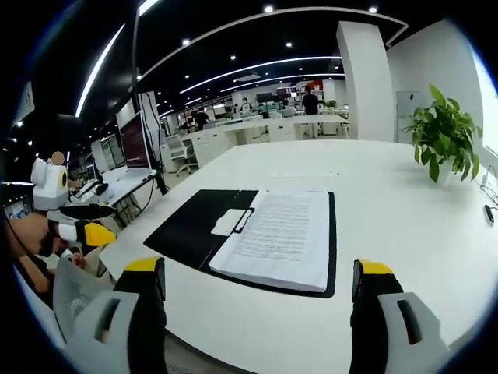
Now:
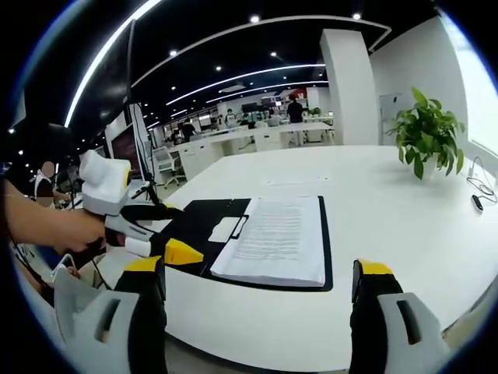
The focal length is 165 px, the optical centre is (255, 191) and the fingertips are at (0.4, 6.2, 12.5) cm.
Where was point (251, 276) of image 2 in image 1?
[251, 274]
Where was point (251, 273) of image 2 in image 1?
[251, 272]
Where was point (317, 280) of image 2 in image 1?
[318, 285]
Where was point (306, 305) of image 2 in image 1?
[304, 310]
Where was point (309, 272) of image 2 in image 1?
[311, 276]
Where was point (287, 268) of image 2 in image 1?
[288, 269]
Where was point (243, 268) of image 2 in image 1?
[243, 265]
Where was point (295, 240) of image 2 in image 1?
[299, 239]
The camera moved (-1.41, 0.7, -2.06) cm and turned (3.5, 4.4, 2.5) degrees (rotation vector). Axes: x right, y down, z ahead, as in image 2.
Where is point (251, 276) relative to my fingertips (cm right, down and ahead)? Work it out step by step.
Same point in image 1: (251, 274)
Lens distortion: small
With the camera's turn undone = (251, 274) rotated by (-3.5, -4.4, -2.5) degrees = (242, 288)
Parallax in y = 288 − 276 = 12 px
Pixels from centre = 288 − 191 = 97 px
Depth = (focal length × move down − pixels from centre × move ahead) ÷ parallax = (165 × 0.7 − 97 × (-2.06)) ÷ 12 = (115.5 − (-199.82)) ÷ 12 = 315.32 ÷ 12 = 26.3 cm
Right of the camera ≈ -0.7 cm
Down from the camera ≈ 15.0 cm
Offset = (right, down, depth) − fingertips = (-0.7, 15.0, 26.3) − (0.4, 6.2, 12.5) = (-1.1, 8.8, 13.8) cm
Between the fingers? no
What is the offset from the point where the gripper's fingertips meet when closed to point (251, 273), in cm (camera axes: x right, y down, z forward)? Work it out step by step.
Same point in image 1: (251, 272)
Lens distortion: too large to triangulate
Estimated depth ≈ 27.0 cm
Right of the camera ≈ -0.7 cm
Down from the camera ≈ 14.8 cm
Offset = (right, down, depth) − fingertips = (-0.7, 14.8, 27.0) − (0.4, 6.2, 12.5) = (-1.1, 8.6, 14.5) cm
Between the fingers? no
